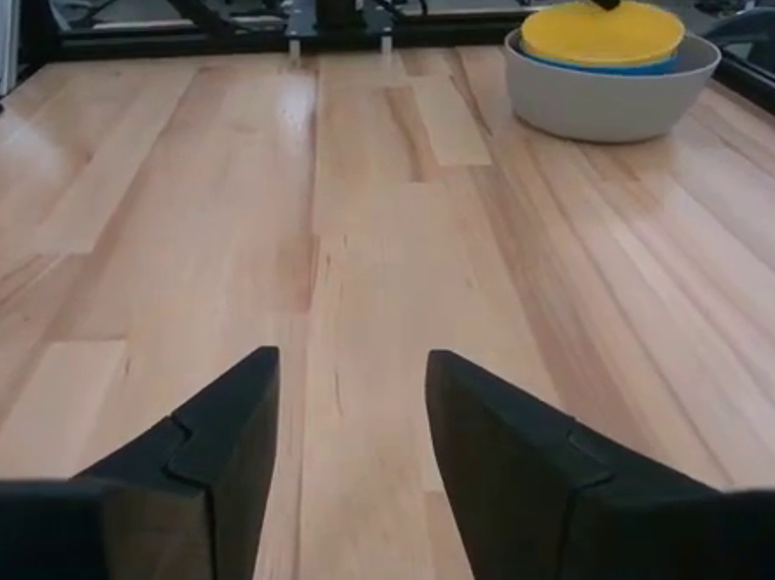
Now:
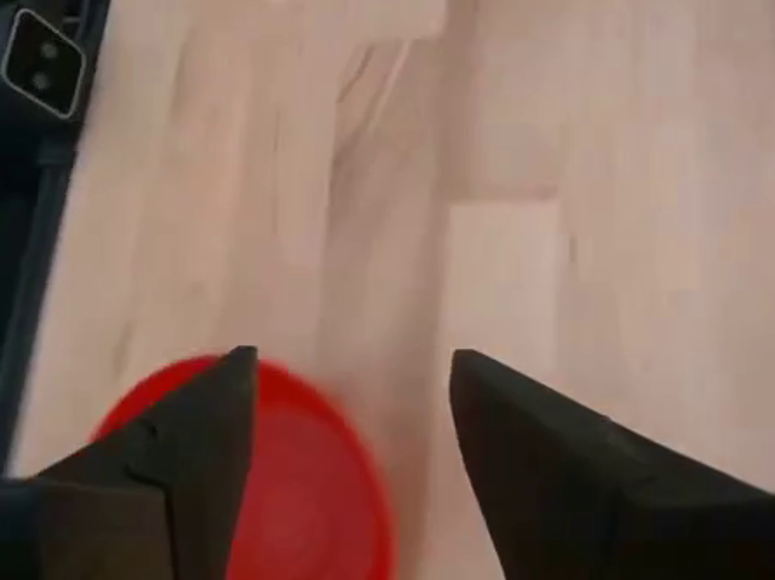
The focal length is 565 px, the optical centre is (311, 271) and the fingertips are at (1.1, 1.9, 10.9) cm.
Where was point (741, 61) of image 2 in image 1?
[257, 272]
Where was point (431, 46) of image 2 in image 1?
[80, 257]
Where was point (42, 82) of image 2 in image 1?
out of view
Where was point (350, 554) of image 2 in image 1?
out of view
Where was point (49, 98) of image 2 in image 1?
out of view
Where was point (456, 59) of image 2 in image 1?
[92, 266]
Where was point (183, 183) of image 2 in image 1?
out of view
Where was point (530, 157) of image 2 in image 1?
[118, 317]
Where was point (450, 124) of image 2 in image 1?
[73, 298]
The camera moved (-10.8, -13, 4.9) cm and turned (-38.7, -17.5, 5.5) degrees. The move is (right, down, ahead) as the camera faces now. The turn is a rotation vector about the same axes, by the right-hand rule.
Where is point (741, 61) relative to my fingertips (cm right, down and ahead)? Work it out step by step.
In image 1: (257, 272)
Lens distortion: small
Without the rotation = (257, 272) rotated by (38.7, 17.5, -5.5) degrees = (426, -191)
Shift in x = 426 - 741 = -315 px
Pixels from centre = 426 - 311 = 115 px
Depth = (focal length * move right - pixels from centre * move ahead) / shift = (565 * (-10.8) - 115 * 4.9) / (-315) = (-6102 - 563.5) / (-315) = -6665.5 / (-315) = 21.2 cm
Right of the camera: about 16.4 cm
Down from the camera: about -7.9 cm
From the fingertips = (right, down, depth) - fingertips = (16.4, -7.9, 21.2) - (1.1, 1.9, 10.9) = (15.3, -9.8, 10.3) cm
Would the fingertips close on that exact spot? no
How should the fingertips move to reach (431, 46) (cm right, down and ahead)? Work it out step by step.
In image 1: (80, 257)
Lens distortion: small
Without the rotation = (80, 257) rotated by (38.7, 17.5, -5.5) degrees = (213, -163)
Shift in x = 213 - 431 = -218 px
Pixels from centre = 213 - 311 = -98 px
Depth = (focal length * move right - pixels from centre * move ahead) / shift = (565 * (-10.8) - (-98) * 4.9) / (-218) = (-6102 - (-480.2)) / (-218) = -5621.8 / (-218) = 25.8 cm
Right of the camera = (x - centre x) * depth / focal length = (431 - 311) * 25.8 / 565 = 5.5 cm
Down from the camera = (y - centre y) * depth / focal length = (46 - 271) * 25.8 / 565 = -10.3 cm
From the fingertips = (right, down, depth) - fingertips = (5.5, -10.3, 25.8) - (1.1, 1.9, 10.9) = (4.4, -12.2, 14.9) cm
Would the fingertips close on that exact spot? no
